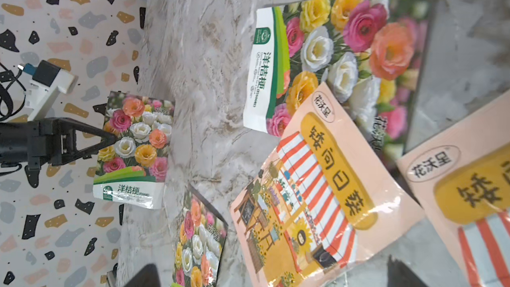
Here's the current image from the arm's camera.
Query: How much farther forward along the gripper's axis is the flower seed packet at pixel x=347, y=40 than the fingertips?
Options: 8 centimeters | 14 centimeters | 26 centimeters | 48 centimeters
Result: 14 centimeters
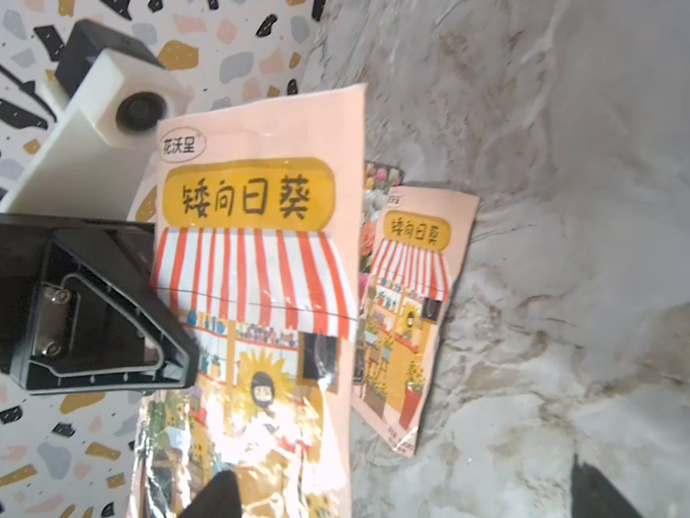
Query: How much farther forward along the gripper's axis is the packet at pixel x=426, y=221 than the fingertips?
Options: 3 centimeters | 24 centimeters | 12 centimeters | 6 centimeters
Result: 24 centimeters
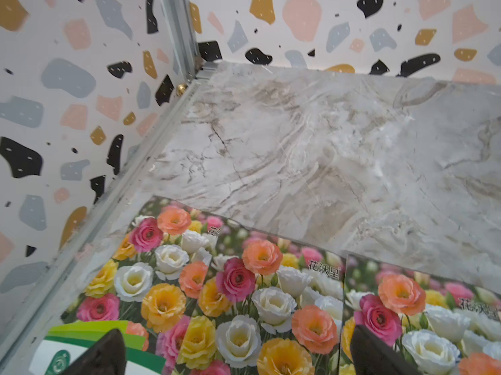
Query: How much farther forward along the gripper's axis is the flower seed packet at pixel x=261, y=342 than the fingertips?
Options: 3 centimeters | 2 centimeters | 1 centimeter | 5 centimeters
Result: 5 centimeters
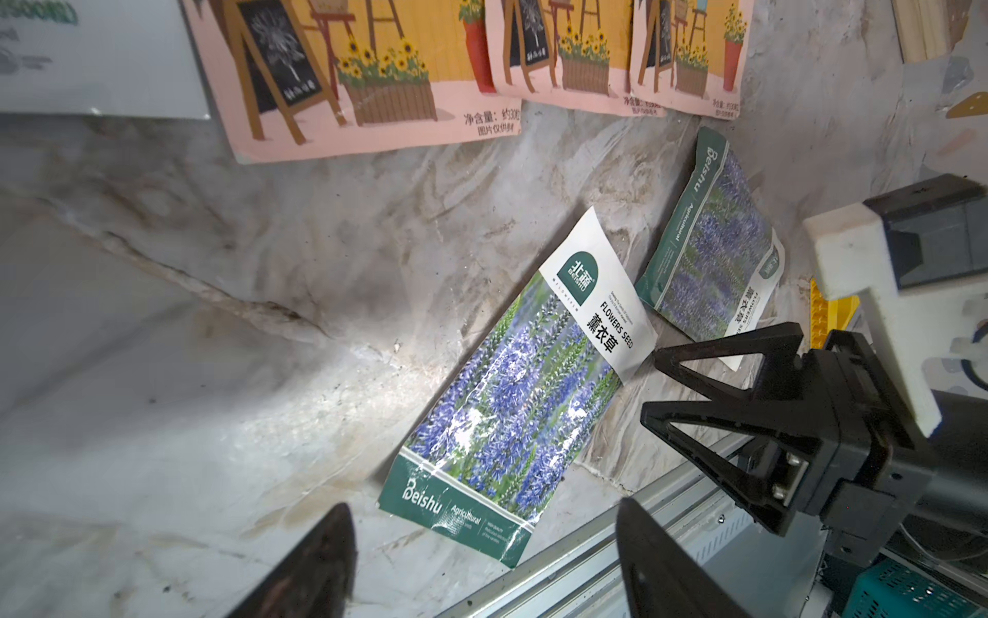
Query: How much farther forward along the gripper's axis is the flower seed packet at pixel x=478, y=468 than the fingertips?
Options: 4 centimeters | 22 centimeters | 12 centimeters | 7 centimeters
Result: 7 centimeters
